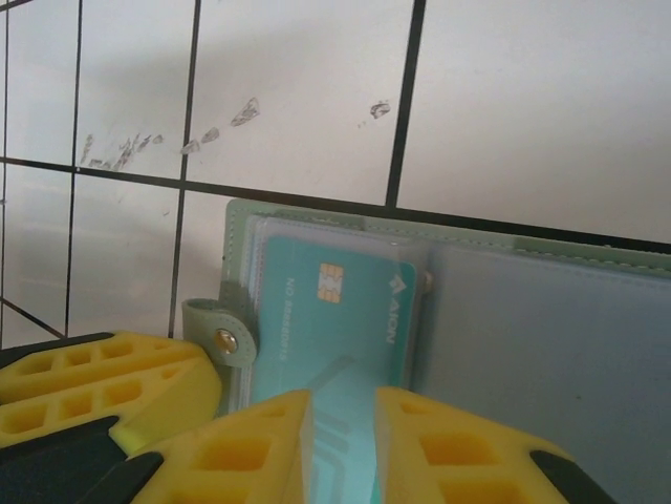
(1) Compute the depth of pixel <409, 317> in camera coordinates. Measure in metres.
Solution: Around 0.113 metres
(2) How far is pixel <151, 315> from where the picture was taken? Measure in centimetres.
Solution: Around 19.5 centimetres
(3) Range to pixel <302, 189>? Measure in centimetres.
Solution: Around 14.2 centimetres
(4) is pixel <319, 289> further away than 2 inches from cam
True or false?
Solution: True
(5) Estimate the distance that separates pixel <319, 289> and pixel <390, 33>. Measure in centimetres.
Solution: Around 7.9 centimetres
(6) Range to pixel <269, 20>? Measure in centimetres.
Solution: Around 14.7 centimetres
